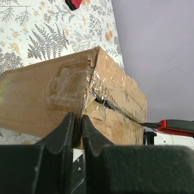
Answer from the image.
Q1. Is 0.1 meters more than the distance from the fingertips to the cutter @ x=180, y=126? Yes or no?
A1. no

